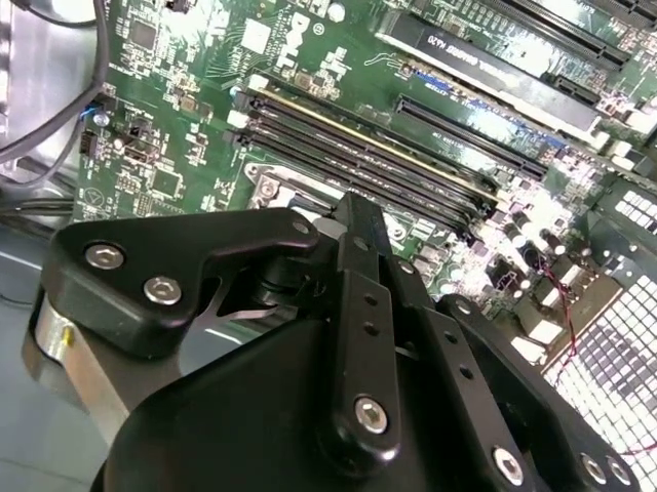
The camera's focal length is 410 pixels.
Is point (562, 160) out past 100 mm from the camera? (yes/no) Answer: yes
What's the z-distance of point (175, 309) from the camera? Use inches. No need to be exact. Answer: Looks like 3 in.
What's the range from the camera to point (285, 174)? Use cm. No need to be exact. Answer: The depth is 24 cm.
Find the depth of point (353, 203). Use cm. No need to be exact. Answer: 15 cm from the camera.
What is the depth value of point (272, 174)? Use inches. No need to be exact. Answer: Approximately 9 in.
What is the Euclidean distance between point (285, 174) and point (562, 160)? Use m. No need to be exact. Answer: 0.16 m or so.
